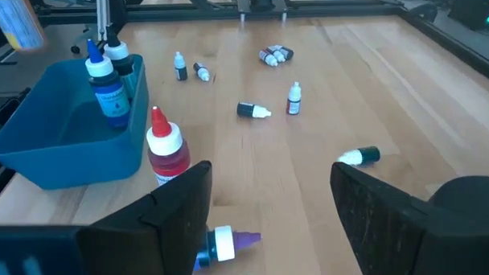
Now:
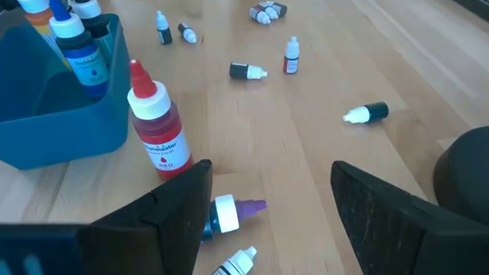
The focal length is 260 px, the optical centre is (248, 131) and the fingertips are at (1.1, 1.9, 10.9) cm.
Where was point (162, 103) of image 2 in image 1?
[175, 141]
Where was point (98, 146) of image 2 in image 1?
[114, 173]
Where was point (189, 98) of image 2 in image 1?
[198, 132]
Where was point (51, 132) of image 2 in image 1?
[76, 159]
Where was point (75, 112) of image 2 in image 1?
[99, 144]
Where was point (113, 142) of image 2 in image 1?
[128, 170]
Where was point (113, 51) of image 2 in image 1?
[136, 89]
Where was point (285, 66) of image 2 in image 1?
[287, 107]
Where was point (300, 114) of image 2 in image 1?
[298, 153]
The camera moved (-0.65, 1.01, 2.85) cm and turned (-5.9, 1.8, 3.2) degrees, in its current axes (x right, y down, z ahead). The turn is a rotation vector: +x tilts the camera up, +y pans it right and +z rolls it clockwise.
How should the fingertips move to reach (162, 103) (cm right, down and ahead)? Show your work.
In image 1: (175, 141)
Lens distortion: small
Without the rotation = (175, 141) rotated by (5.9, -1.8, -3.2) degrees = (166, 119)
Shift in y = 119 - 103 = 16 px
Pixels from centre = 119 - 131 = -12 px
Depth = (focal length * move down - pixels from centre * move ahead) / shift = (260 * 1.01 - (-12) * 2.85) / 16 = (262.6 - (-34.2)) / 16 = 296.8 / 16 = 18.6 cm
Right of the camera = (x - centre x) * depth / focal length = (162 - 248) * 18.6 / 260 = -6.2 cm
Down from the camera = (y - centre y) * depth / focal length = (103 - 131) * 18.6 / 260 = -2.0 cm
From the fingertips = (right, down, depth) - fingertips = (-6.2, -2.0, 18.6) - (1.1, 1.9, 10.9) = (-7.3, -3.9, 7.7) cm
Between the fingers? no
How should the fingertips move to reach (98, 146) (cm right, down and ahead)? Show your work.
In image 1: (114, 173)
Lens distortion: small
Without the rotation = (114, 173) rotated by (5.9, -1.8, -3.2) degrees = (107, 154)
Shift in x = 107 - 98 = 9 px, too small to triangulate
Depth by eye: about 25.0 cm
Right of the camera: about -14.6 cm
Down from the camera: about 1.5 cm
From the fingertips = (right, down, depth) - fingertips = (-14.6, 1.5, 25.0) - (1.1, 1.9, 10.9) = (-15.7, -0.4, 14.1) cm
Between the fingers? no
